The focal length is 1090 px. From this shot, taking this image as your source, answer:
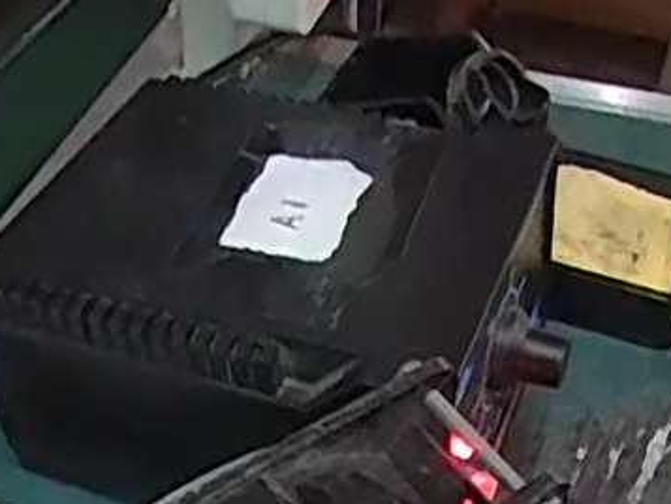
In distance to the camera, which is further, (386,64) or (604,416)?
(386,64)

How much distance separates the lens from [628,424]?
1.179 ft

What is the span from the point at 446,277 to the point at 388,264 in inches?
0.63

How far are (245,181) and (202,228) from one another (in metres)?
0.023

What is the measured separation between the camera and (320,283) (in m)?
0.285

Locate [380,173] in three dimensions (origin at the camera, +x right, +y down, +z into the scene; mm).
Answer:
(13, -23, 316)

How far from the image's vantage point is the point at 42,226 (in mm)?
302

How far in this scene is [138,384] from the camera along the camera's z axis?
29.4 centimetres

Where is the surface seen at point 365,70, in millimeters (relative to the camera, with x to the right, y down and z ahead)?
(12, -70, 421)

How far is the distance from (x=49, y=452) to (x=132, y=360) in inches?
2.53

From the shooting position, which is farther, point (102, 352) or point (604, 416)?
point (604, 416)

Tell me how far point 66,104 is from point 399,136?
0.779ft

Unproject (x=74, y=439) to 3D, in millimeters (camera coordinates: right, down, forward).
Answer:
(-76, 54, 325)

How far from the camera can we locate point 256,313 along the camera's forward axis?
0.279 metres

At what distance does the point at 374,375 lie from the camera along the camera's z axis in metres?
0.263

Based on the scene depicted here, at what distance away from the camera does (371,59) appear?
0.420 metres

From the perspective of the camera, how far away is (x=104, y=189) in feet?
1.036

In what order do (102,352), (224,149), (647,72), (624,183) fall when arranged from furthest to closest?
(647,72), (624,183), (224,149), (102,352)

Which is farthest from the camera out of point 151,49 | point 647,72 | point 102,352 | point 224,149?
point 647,72

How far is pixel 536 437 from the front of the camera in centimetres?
35.7

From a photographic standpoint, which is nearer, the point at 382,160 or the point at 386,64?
the point at 382,160

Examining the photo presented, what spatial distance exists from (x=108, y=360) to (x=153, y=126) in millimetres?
82

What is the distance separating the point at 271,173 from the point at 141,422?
0.079m
